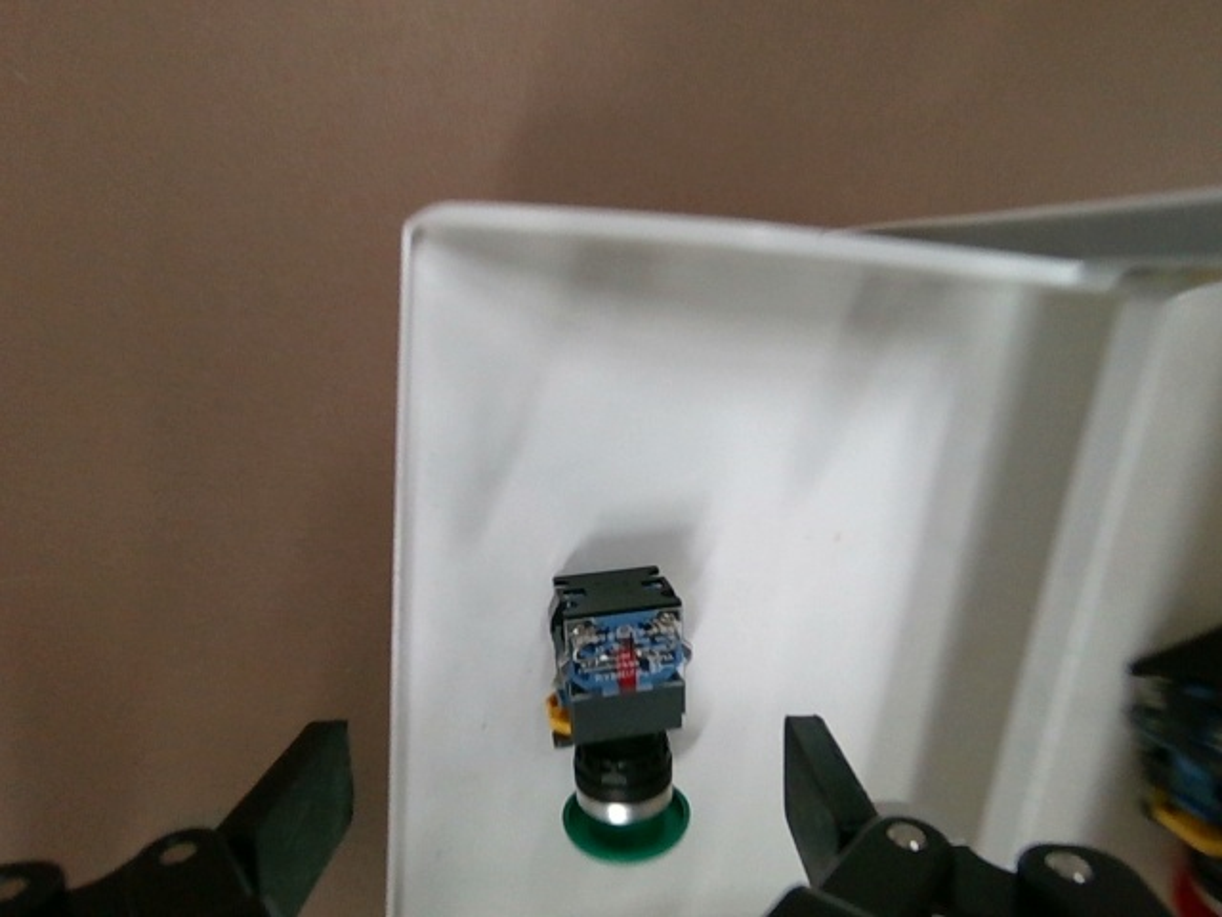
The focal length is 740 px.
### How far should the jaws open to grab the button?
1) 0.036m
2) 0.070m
1

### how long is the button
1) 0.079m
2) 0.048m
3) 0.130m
1

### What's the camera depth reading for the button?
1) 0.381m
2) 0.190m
2

